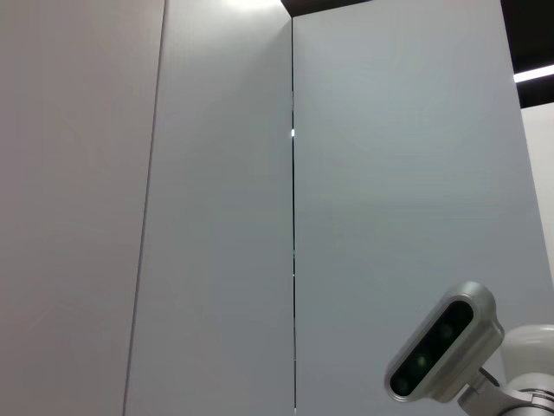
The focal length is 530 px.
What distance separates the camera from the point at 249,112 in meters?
0.89

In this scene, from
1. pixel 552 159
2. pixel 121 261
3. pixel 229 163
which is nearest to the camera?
pixel 121 261

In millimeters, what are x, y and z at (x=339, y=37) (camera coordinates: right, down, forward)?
(139, -351, 1077)

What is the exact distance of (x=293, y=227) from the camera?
0.97m

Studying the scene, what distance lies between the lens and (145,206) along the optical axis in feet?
1.99

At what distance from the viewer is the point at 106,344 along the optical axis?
1.690 feet

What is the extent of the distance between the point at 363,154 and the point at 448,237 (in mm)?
218

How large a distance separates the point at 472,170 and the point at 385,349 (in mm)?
331

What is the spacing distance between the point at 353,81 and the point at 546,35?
2.74 meters

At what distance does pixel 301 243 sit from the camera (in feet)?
3.14

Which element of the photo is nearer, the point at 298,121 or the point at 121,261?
the point at 121,261

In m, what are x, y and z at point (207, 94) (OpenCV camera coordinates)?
(-0.094, -0.172, 0.779)

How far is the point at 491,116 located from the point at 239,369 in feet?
1.94

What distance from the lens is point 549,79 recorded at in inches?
134.99

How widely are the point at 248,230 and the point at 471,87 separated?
47.5 cm

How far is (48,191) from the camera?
1.582ft

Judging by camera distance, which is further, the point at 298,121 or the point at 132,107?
the point at 298,121

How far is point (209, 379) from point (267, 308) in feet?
0.62

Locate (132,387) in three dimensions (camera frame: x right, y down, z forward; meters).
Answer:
(-0.141, 0.180, 0.538)

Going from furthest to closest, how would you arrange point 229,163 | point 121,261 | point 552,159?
1. point 552,159
2. point 229,163
3. point 121,261

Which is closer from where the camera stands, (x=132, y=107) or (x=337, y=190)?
(x=132, y=107)

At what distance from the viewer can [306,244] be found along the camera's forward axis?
952 mm

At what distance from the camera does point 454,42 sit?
97.6cm
